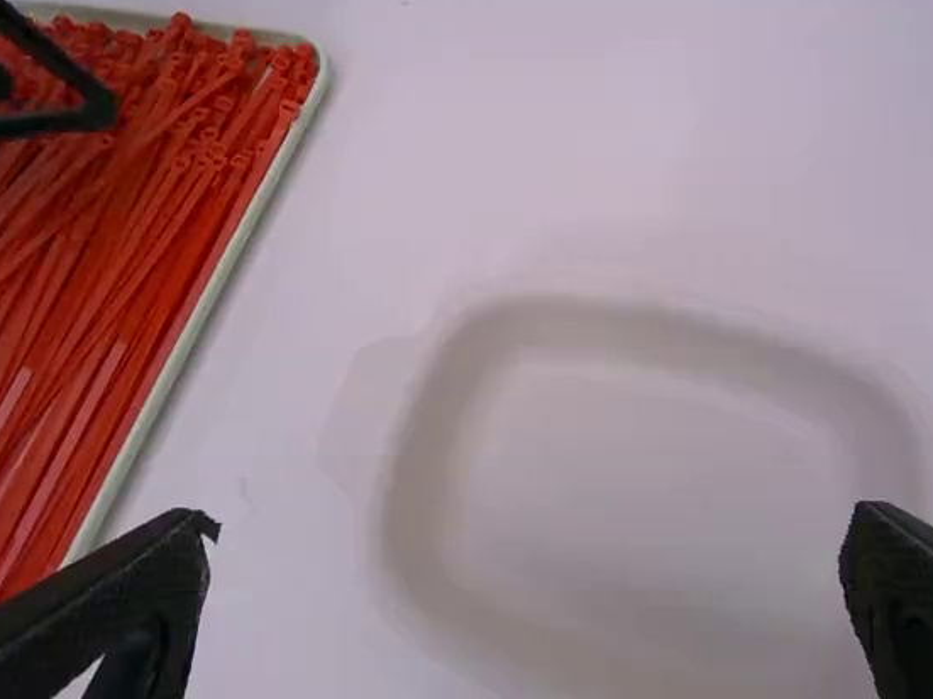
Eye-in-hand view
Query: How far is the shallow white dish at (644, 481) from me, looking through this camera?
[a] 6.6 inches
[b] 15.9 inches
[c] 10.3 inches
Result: [c] 10.3 inches
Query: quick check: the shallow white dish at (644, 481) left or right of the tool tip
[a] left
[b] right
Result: [b] right
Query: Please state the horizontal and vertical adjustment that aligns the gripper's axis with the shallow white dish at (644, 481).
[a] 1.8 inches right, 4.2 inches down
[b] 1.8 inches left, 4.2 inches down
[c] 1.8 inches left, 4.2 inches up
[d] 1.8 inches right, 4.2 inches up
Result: [a] 1.8 inches right, 4.2 inches down
